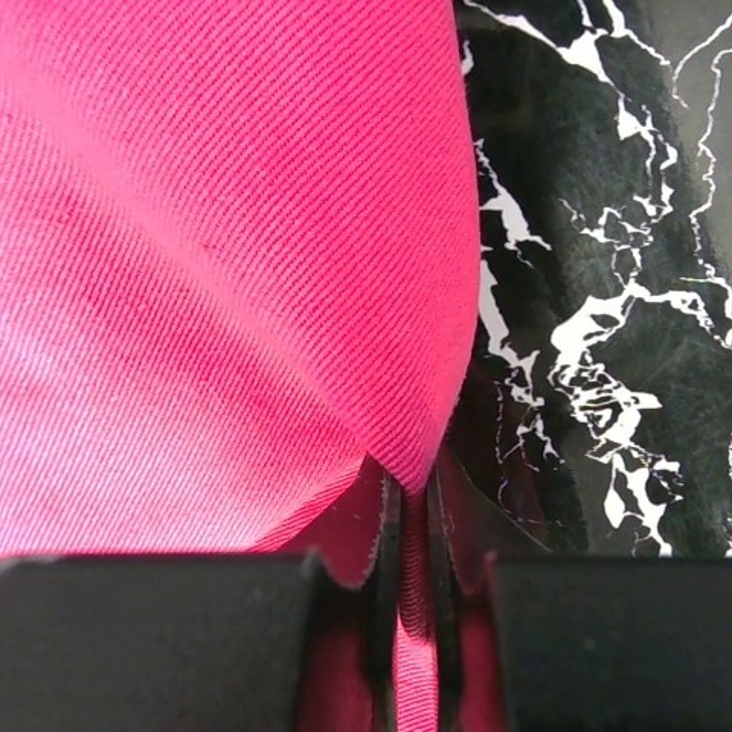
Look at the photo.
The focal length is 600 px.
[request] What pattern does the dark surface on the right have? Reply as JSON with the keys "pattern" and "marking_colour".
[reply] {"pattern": "marble-like veins", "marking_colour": "white"}
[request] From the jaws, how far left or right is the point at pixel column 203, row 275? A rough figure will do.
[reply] left: 4 centimetres
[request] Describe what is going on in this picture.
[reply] A black gripper at the bottom of the view is pinching a piece of bright pink fabric between its fingers. The fabric fills most of the left side and lies next to a dark surface with a white marbled design.
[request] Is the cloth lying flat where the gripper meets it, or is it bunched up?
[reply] Bunched into a pinched fold
